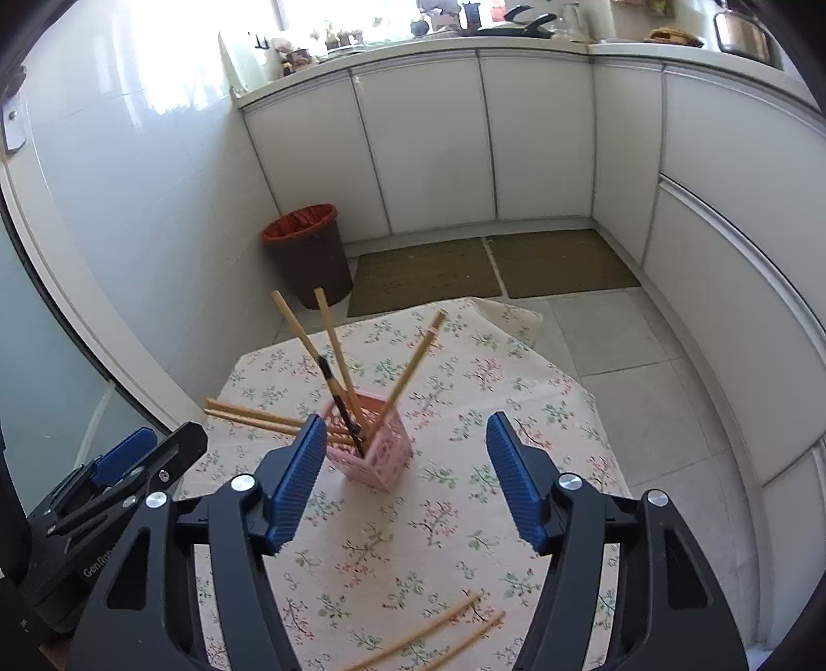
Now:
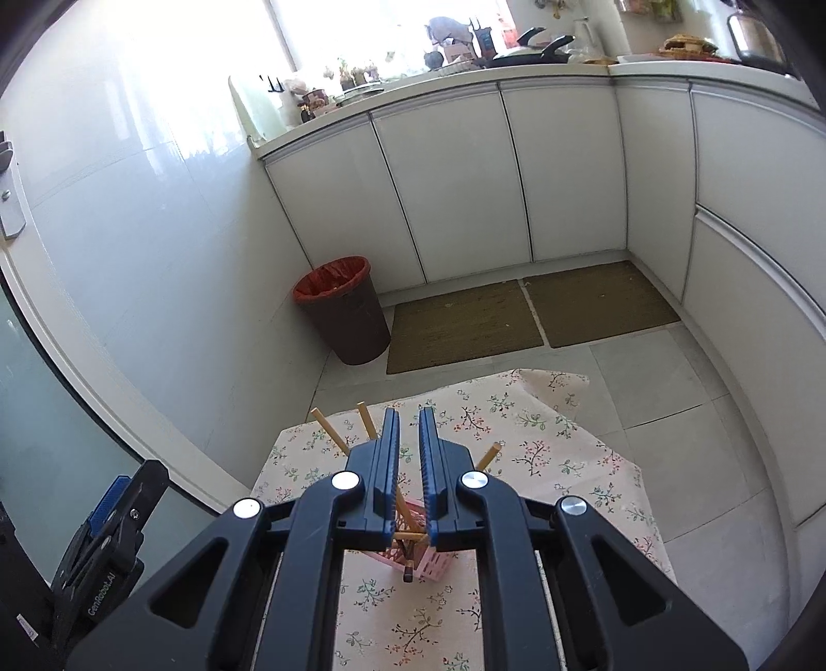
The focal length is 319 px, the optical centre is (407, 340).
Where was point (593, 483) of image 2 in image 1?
[545, 400]
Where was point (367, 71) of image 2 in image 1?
[352, 34]
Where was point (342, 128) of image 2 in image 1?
[321, 82]
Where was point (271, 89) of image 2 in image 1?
[258, 45]
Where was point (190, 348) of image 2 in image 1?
[160, 278]
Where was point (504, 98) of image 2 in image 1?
[481, 64]
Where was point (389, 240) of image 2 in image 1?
[357, 191]
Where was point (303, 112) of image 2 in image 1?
[286, 69]
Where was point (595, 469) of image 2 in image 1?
[546, 388]
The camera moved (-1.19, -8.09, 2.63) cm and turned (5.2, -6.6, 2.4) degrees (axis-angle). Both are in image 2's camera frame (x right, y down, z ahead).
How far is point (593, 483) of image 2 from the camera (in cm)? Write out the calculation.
Same point in image 1: (545, 400)
Lens distortion: too large to triangulate
Depth: about 33.1 cm
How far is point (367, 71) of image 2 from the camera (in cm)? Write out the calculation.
Same point in image 1: (352, 34)
Lens distortion: too large to triangulate
Depth: about 109.3 cm
